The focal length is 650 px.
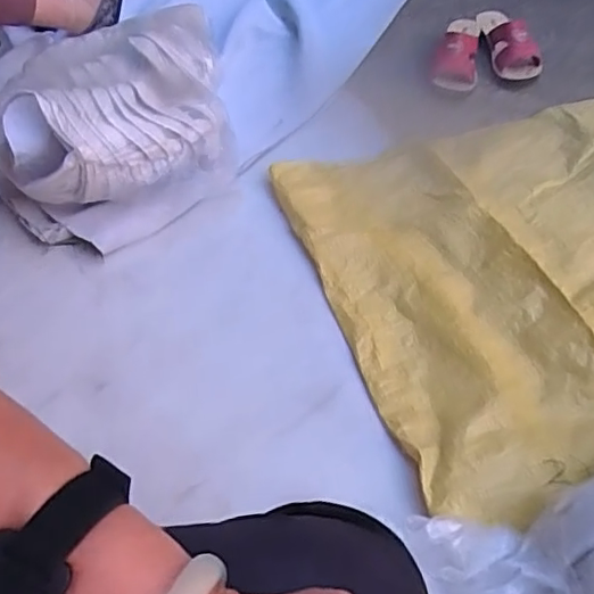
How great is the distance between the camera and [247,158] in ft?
3.673

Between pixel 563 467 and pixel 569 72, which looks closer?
pixel 563 467

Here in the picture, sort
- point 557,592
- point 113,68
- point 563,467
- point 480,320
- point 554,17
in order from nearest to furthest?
point 557,592
point 563,467
point 480,320
point 113,68
point 554,17

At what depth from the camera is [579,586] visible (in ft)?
2.266

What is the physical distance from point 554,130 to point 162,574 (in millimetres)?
1153

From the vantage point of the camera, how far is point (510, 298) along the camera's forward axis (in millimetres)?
946

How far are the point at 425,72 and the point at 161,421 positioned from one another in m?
0.857

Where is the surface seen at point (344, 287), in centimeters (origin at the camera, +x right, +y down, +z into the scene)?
(6.6, -1.7, 99.1)

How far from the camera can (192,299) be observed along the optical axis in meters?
0.983

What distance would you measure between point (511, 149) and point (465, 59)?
244 millimetres

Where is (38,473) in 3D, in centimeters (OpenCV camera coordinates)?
(-10.8, 7.3, 26.2)

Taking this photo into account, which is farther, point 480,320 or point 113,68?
point 113,68

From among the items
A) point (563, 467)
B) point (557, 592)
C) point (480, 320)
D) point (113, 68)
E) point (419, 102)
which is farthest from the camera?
point (419, 102)

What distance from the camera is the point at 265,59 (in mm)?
1391

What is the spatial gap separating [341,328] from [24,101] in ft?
1.948

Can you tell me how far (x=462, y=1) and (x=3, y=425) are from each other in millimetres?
1436

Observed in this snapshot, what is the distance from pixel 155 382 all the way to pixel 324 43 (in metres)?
0.903

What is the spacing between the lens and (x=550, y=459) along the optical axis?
0.816 metres

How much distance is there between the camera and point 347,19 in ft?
4.871

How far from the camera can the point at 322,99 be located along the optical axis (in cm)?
130.1

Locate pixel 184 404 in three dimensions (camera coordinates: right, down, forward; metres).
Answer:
(-0.157, 0.147, 0.893)

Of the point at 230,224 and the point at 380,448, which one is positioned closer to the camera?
the point at 380,448

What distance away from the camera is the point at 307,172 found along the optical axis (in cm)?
111.2
